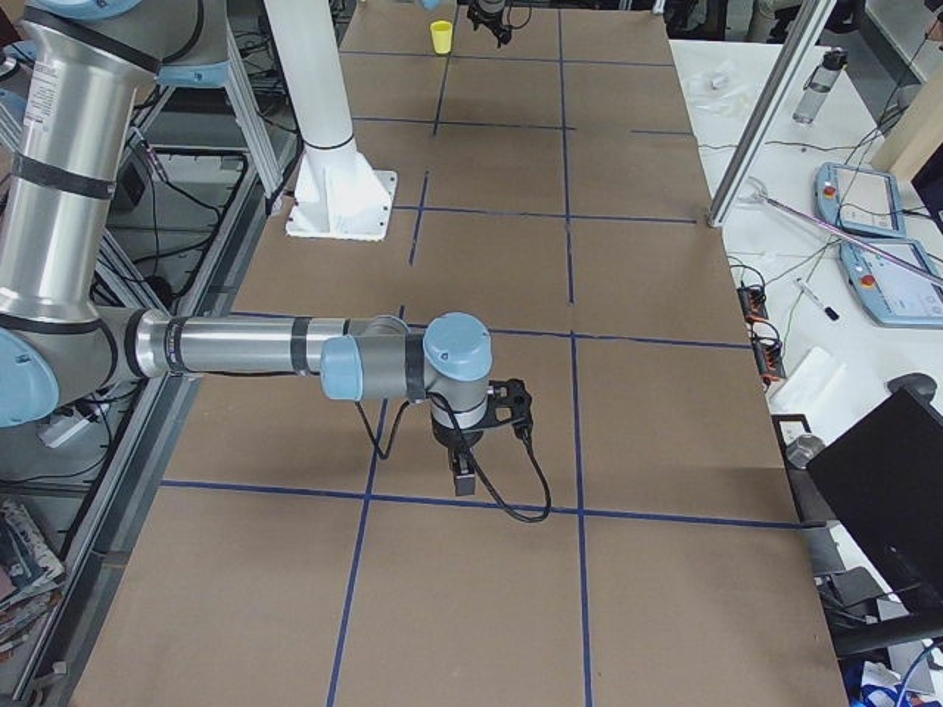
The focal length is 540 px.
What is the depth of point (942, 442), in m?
0.728
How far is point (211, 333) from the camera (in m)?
0.721
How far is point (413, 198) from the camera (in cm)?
150.9
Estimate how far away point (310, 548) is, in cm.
97.0
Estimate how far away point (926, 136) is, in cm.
158.6
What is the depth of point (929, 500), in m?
0.760
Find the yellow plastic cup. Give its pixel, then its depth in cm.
(442, 30), 192.4 cm
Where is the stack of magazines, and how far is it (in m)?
(33, 573), 1.526 m
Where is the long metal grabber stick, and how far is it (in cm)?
(756, 190), 168.9 cm
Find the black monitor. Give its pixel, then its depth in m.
(881, 476), 0.826 m
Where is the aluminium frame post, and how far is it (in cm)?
(802, 47), 104.6 cm
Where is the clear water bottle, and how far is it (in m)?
(822, 77), 1.808 m
